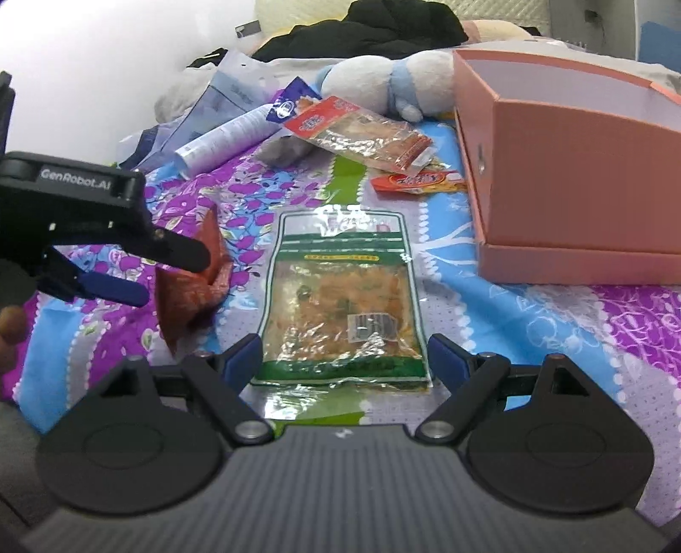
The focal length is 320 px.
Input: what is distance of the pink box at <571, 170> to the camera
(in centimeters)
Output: 13.0 cm
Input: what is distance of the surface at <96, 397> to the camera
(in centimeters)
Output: 5.5 cm
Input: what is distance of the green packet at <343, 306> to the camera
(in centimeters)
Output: 18.8 cm
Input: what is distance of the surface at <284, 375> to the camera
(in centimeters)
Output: 16.2 cm
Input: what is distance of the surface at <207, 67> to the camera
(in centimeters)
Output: 144.6 cm
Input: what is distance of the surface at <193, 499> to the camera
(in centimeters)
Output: 3.5 cm
